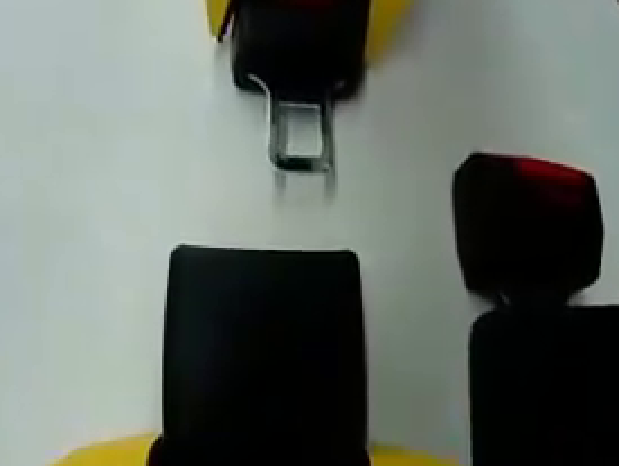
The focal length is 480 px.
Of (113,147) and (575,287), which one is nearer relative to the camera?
(575,287)

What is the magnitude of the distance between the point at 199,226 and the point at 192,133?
0.127 feet

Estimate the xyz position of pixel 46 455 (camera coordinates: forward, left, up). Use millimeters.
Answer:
(117, 78, -69)

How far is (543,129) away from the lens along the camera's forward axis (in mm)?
201

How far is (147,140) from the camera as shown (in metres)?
0.168

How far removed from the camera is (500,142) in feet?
0.630

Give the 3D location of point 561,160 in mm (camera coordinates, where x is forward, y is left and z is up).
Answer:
(194, -116, 31)

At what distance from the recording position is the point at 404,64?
203 mm

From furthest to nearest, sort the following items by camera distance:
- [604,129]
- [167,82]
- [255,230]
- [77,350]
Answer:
[604,129]
[167,82]
[255,230]
[77,350]

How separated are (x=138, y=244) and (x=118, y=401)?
0.172 ft

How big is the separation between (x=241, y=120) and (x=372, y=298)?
83mm

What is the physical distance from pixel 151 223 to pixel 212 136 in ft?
0.137

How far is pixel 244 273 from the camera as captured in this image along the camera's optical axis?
11.6 cm

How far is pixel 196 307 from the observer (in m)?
0.111

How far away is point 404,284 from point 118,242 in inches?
3.82

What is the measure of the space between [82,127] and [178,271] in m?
0.092

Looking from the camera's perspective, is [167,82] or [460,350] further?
[167,82]

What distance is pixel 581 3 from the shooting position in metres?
0.262

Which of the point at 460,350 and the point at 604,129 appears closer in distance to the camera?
the point at 460,350

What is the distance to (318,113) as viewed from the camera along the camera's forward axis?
0.182 metres

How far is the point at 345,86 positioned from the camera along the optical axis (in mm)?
188

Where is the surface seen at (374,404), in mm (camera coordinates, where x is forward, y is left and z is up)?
(141, -21, -53)

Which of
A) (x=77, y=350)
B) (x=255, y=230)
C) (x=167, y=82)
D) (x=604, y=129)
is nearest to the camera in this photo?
(x=77, y=350)
